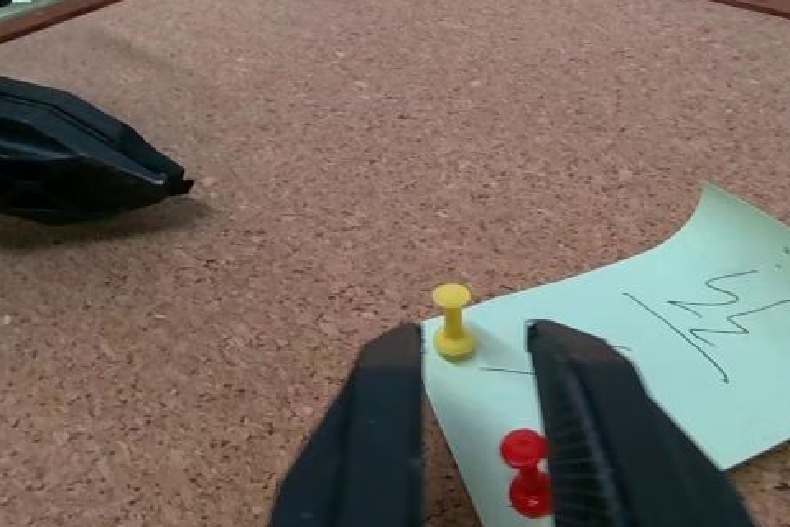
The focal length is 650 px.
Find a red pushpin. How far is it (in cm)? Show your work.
Location: (524, 470)
Edges: (521, 428), (529, 517)
Apparent span = sqrt((529 - 521)^2 + (517 - 428)^2) = 89 px
True span: about 1.3 cm
Distance = focal length * true span / apparent span = 650 * 1.3 / 89 = 9.5 cm
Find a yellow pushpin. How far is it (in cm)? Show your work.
Location: (455, 321)
Edges: (451, 283), (456, 359)
Apparent span = sqrt((456 - 451)^2 + (359 - 283)^2) = 76 px
True span: about 1.4 cm
Distance = focal length * true span / apparent span = 650 * 1.4 / 76 = 12.0 cm
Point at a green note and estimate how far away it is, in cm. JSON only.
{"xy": [718, 336], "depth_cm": 11.7}
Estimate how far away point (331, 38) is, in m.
0.228
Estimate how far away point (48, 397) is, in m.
0.123
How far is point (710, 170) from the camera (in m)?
0.154
